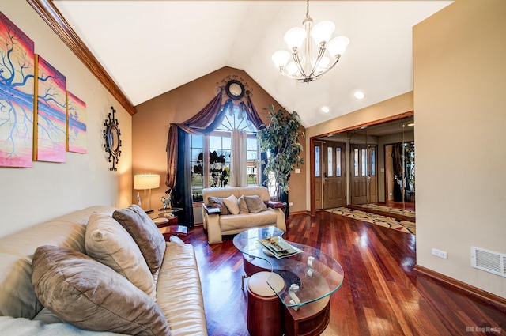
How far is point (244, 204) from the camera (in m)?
3.512
